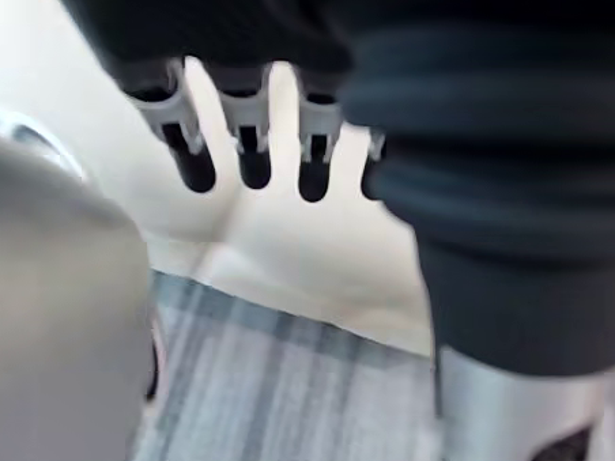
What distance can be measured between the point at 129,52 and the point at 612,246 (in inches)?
3.49

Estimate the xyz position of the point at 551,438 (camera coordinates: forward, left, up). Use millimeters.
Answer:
(76, -48, -40)

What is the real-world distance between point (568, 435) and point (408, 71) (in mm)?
73

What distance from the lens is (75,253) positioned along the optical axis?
0.525 feet

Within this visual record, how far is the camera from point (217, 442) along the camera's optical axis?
0.559 m

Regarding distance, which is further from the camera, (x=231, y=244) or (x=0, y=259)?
(x=231, y=244)

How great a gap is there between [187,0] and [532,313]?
7.5cm

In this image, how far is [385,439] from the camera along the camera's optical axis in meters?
0.642

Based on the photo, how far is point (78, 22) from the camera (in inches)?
3.24

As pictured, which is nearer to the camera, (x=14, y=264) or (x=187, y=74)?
(x=14, y=264)

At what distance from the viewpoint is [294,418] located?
23.85 inches

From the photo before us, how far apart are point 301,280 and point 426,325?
19.2cm

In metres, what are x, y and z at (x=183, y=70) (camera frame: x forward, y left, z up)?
(0.138, 0.040, 0.050)

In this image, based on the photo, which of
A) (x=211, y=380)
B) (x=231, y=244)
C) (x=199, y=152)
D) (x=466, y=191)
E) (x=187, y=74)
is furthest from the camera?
(x=211, y=380)

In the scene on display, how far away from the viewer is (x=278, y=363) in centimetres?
62.5

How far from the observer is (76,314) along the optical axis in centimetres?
15.8

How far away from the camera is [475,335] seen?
7.0cm

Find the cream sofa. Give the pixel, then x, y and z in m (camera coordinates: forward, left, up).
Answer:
(313, 256), at (0.425, -0.006, -0.028)
